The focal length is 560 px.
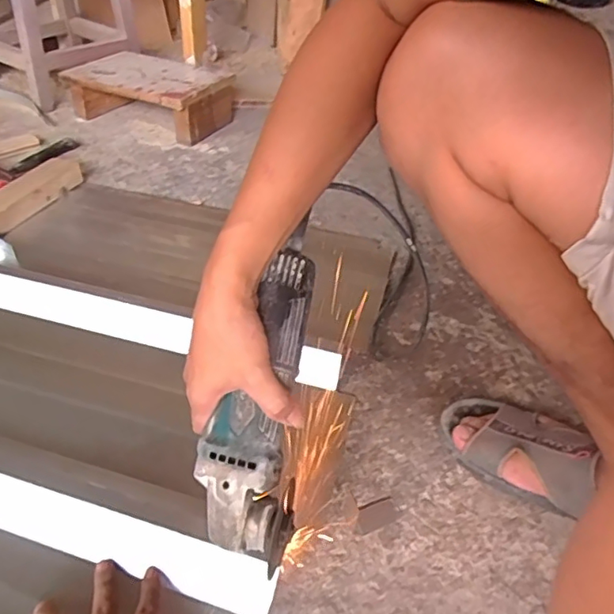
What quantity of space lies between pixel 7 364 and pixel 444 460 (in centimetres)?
50.9

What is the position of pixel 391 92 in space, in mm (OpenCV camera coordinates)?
(58, -151, 387)

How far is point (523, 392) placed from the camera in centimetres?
67.8

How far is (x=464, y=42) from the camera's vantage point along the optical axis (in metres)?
0.340

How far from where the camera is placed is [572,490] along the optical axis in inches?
20.27

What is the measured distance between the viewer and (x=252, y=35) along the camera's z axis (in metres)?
1.794

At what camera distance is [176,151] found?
115.2 centimetres

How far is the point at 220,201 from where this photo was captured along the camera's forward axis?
0.997 meters

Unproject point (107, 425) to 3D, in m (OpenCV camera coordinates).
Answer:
(-0.212, 0.124, 0.584)

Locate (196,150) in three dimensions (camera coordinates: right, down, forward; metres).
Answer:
(-0.235, -0.333, 1.158)

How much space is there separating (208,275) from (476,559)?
1.150 ft

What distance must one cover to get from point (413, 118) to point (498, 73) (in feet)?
0.202

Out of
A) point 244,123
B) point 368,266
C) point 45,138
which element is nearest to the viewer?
point 368,266

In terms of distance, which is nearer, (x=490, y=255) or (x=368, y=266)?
(x=490, y=255)

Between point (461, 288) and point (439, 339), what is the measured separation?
139 millimetres

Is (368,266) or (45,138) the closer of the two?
(368,266)

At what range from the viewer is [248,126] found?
1.274m

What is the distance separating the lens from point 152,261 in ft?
2.727

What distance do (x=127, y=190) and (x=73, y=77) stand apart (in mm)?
372

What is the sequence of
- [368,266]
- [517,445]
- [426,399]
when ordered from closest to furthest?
[517,445]
[426,399]
[368,266]

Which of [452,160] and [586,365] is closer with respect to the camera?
[452,160]

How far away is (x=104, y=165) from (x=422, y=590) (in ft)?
3.098

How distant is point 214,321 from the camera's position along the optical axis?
42.0cm
